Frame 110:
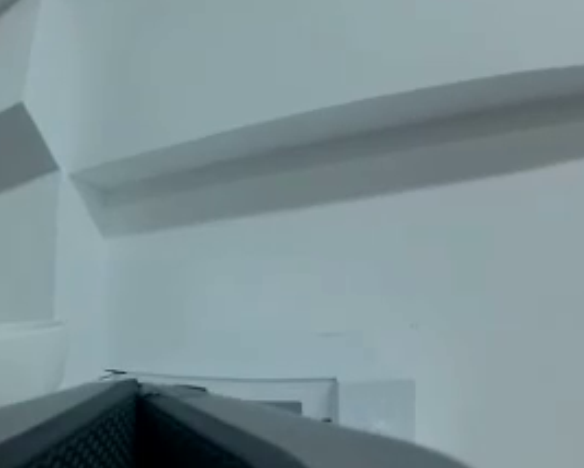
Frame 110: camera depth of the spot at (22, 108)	0.55 m.
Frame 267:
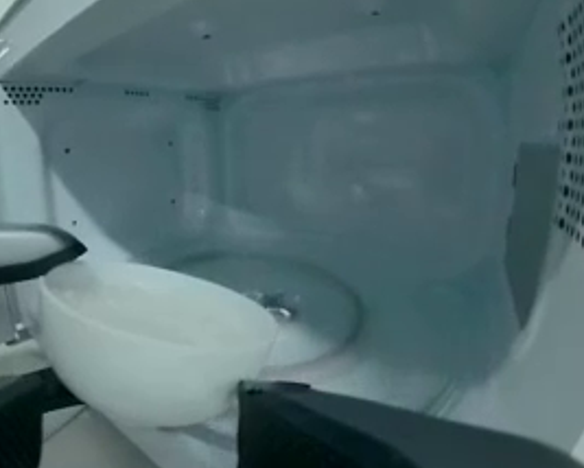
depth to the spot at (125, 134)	0.27 m.
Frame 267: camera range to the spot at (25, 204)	0.18 m.
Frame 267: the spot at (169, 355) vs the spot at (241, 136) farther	The spot at (241, 136).
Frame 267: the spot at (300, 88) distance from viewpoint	0.33 m.
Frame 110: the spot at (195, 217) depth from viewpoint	0.80 m.
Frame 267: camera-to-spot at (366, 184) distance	0.33 m.
